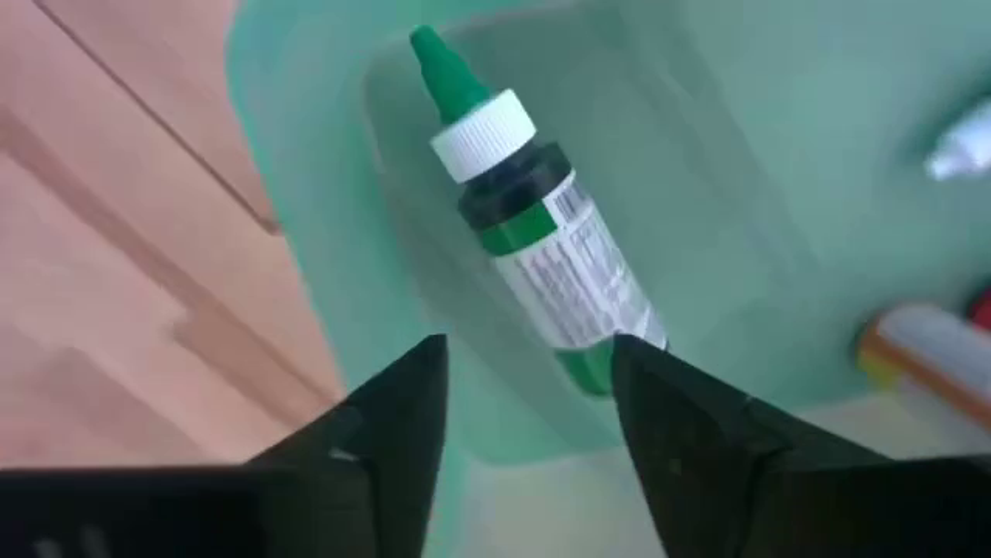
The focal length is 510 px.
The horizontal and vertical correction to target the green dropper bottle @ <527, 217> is 0.002 metres left and 0.026 metres up.
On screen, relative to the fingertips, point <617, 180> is higher.
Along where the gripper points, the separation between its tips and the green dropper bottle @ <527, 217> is 0.026 metres.
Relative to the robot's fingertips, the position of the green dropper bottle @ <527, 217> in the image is higher.
